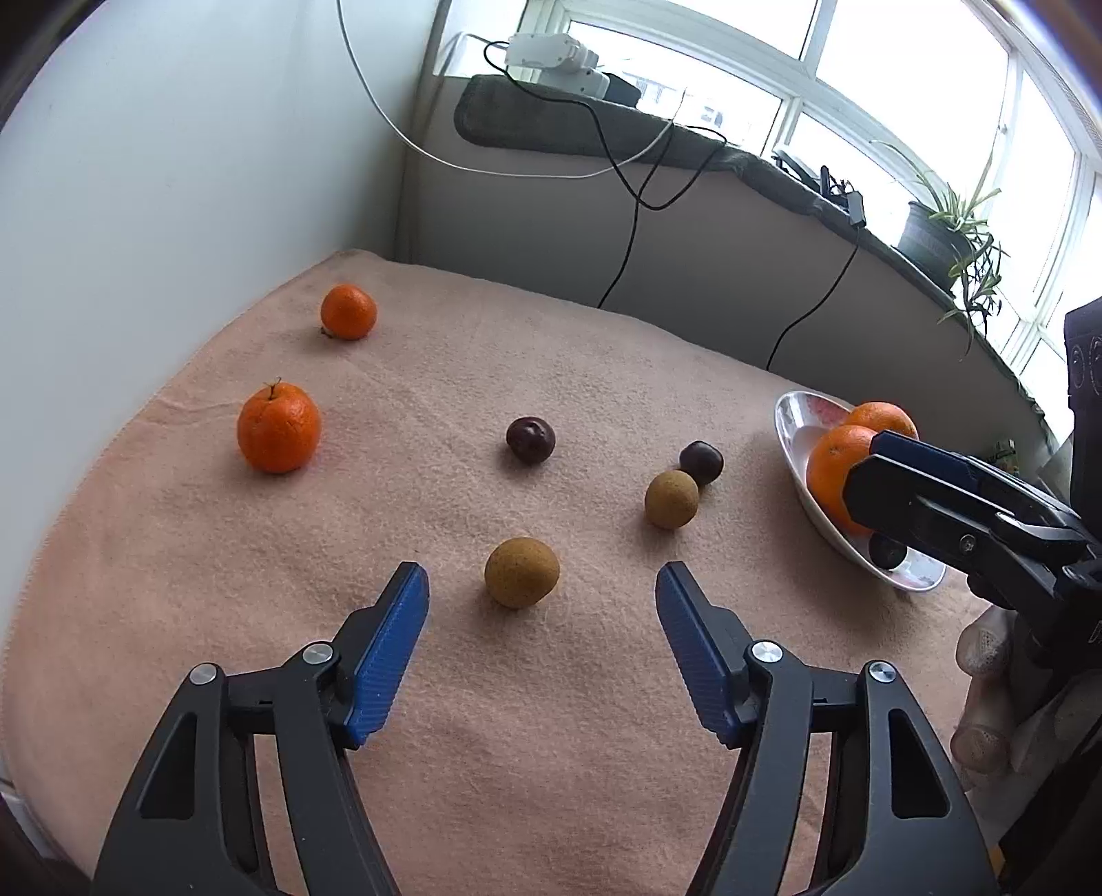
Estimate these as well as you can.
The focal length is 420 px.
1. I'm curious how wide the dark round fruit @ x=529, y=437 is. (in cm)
About 2.2 centimeters across.
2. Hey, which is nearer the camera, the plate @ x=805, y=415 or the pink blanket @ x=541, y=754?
The pink blanket is the nearer one.
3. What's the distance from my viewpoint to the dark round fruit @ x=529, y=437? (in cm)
It's roughly 19.9 centimeters from the lens.
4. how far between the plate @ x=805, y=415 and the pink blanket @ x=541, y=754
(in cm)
Somewhere around 28.6 centimeters.
